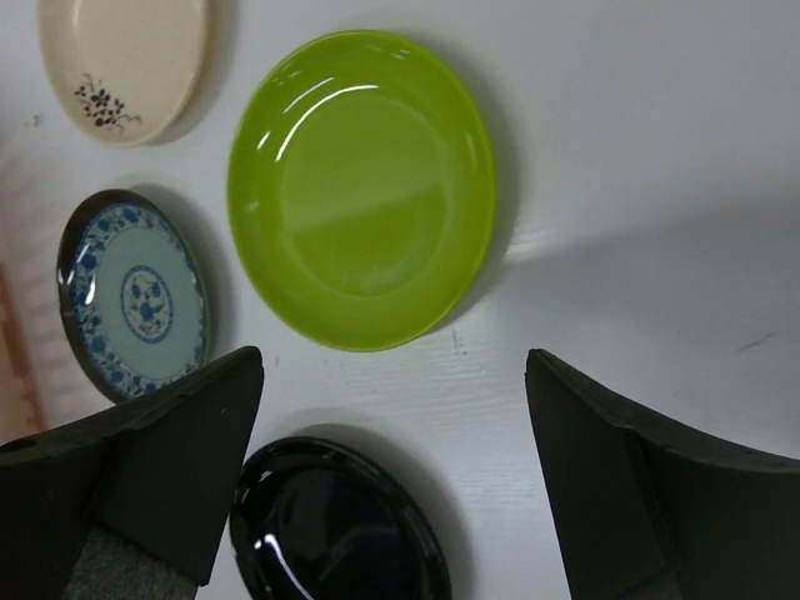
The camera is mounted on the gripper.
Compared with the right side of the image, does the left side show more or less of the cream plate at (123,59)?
more
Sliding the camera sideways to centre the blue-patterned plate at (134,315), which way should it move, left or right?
left
